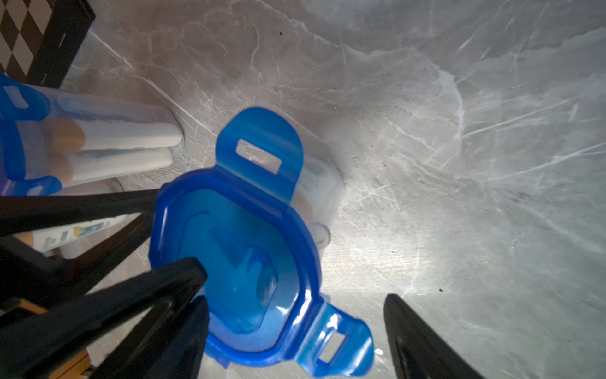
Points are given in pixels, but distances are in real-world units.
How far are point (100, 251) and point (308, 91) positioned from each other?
0.194m

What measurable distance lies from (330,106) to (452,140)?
0.107m

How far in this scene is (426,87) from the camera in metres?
0.178

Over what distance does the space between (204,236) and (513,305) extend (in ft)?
0.860

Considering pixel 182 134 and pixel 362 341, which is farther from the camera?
pixel 182 134

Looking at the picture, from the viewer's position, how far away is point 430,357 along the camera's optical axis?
65mm

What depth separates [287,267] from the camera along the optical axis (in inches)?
3.34

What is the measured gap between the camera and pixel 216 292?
9.7 cm

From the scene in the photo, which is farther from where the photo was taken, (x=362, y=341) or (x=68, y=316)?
(x=362, y=341)

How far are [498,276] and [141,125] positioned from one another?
369mm

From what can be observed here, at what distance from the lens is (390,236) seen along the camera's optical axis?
21.0 centimetres

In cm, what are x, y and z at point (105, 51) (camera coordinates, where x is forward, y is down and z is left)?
(28.8, -16.9, 25.9)

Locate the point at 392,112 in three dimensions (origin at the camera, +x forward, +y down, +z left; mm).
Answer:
(190, -60, -86)

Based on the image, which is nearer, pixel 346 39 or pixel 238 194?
pixel 238 194

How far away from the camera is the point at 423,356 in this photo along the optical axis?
0.069 meters

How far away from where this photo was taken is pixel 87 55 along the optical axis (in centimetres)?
30.0

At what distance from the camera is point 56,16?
0.839 ft
